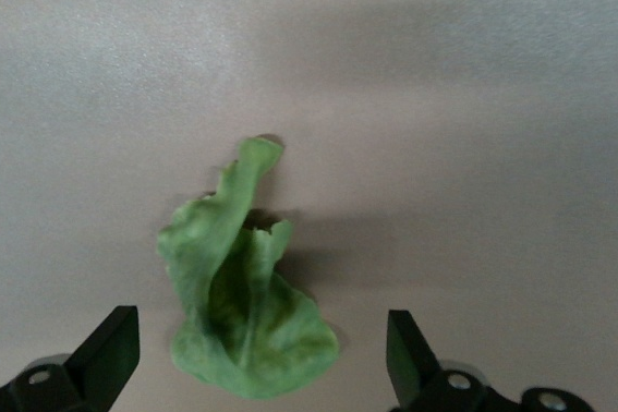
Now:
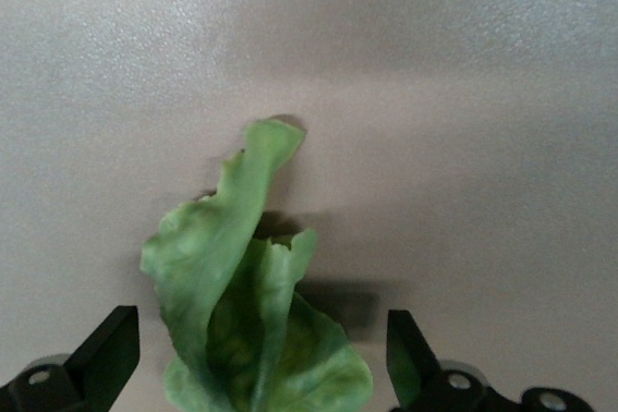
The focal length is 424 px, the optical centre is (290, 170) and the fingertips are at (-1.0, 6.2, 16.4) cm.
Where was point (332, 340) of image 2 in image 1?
[306, 313]
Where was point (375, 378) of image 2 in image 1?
[341, 347]
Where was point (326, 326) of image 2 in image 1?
[301, 301]
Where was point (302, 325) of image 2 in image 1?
[281, 298]
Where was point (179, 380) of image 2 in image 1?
[183, 344]
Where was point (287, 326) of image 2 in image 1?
[268, 295]
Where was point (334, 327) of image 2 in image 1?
[307, 302]
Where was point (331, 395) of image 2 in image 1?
[304, 354]
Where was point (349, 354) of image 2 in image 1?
[319, 325]
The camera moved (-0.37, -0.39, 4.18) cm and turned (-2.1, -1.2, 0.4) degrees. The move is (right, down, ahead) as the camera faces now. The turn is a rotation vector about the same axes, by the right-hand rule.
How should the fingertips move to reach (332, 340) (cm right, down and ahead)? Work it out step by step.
Same point in image 1: (306, 313)
Lens distortion: small
With the camera's turn undone = (306, 313) rotated by (2.1, 1.2, -0.4) degrees = (316, 296)
Parallax in y = 296 - 340 = -44 px
Pixels from centre = 296 - 170 = 126 px
Depth = (focal length * move down - pixels from centre * move ahead) / parallax = (424 * (-0.39) - 126 * 4.18) / (-44) = (-165.36 - 526.68) / (-44) = -692.04 / (-44) = 15.7 cm
Right of the camera = (x - centre x) * depth / focal length = (332 - 290) * 15.7 / 424 = 1.6 cm
Down from the camera = (y - centre y) * depth / focal length = (340 - 170) * 15.7 / 424 = 6.3 cm
From the fingertips = (right, down, depth) - fingertips = (1.6, 6.3, 15.7) - (-1.0, 6.2, 16.4) = (2.6, 0.1, -0.7) cm
Between the fingers? maybe
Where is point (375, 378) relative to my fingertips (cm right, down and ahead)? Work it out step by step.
Same point in image 1: (341, 347)
Lens distortion: small
With the camera's turn undone = (341, 347) rotated by (2.1, 1.2, -0.4) degrees = (350, 329)
Parallax in y = 329 - 378 = -49 px
Pixels from centre = 329 - 170 = 159 px
Depth = (focal length * move down - pixels from centre * move ahead) / parallax = (424 * (-0.39) - 159 * 4.18) / (-49) = (-165.36 - 664.62) / (-49) = -829.98 / (-49) = 16.9 cm
Right of the camera = (x - centre x) * depth / focal length = (375 - 290) * 16.9 / 424 = 3.4 cm
Down from the camera = (y - centre y) * depth / focal length = (378 - 170) * 16.9 / 424 = 8.3 cm
From the fingertips = (right, down, depth) - fingertips = (3.4, 8.3, 16.9) - (-1.0, 6.2, 16.4) = (4.4, 2.1, 0.5) cm
Between the fingers? no
